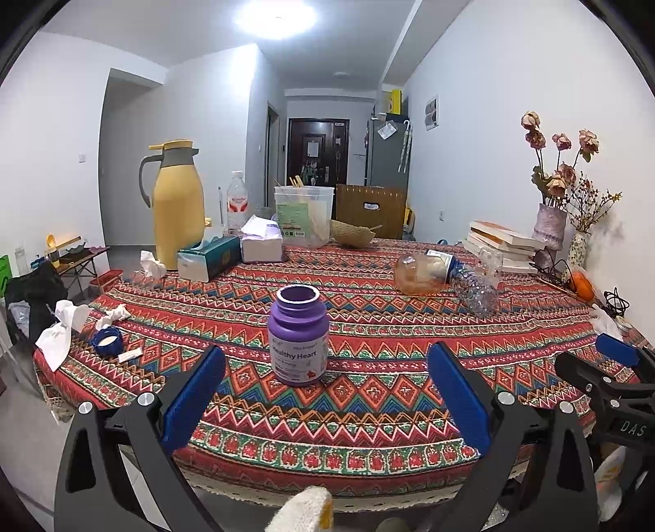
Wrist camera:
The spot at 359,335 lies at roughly 34 centimeters from the camera.
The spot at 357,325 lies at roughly 37 centimeters from the camera.
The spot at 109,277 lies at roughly 190 centimeters from the camera.
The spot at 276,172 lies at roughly 410 centimeters from the camera.
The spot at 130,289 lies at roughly 42 centimeters from the camera.
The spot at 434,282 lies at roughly 44 centimeters from the camera.
